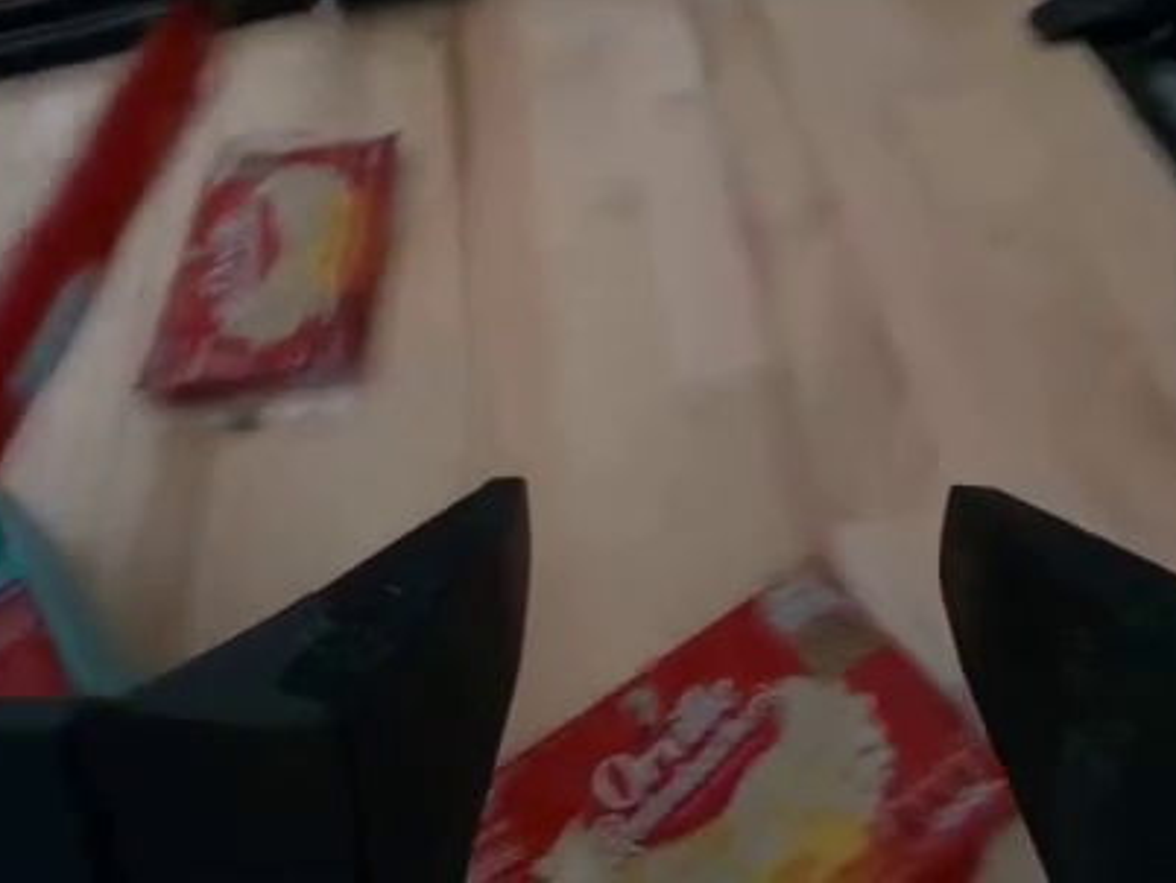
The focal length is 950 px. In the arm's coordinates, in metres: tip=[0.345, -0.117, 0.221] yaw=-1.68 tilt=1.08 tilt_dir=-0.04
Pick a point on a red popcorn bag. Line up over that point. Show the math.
Red popcorn bag: at (264, 323)
Spot straight below the gripper: below the image
Gap right in the image: about -0.224 m
Gap up in the image: about 0.246 m
Image right, in the arm's axes = (cos(yaw), sin(yaw)) = (cos(-1.68), sin(-1.68)) = (-0.109, -0.994)
Image up, in the arm's axes = (-sin(yaw), cos(yaw)) = (0.994, -0.109)
Move = gap right * image right + gap up * image up = -0.224 * (-0.109, -0.994) + 0.246 * (0.994, -0.109) = (0.269, 0.196) m
Target = tip + move = (0.345, -0.117) + (0.269, 0.196) = (0.614, 0.079) m
Length of the move = sqrt(0.269^2 + 0.196^2) = 0.333 m
Lined up to begin with (within 0.02 m)? 0.333 >= 0.02, so no
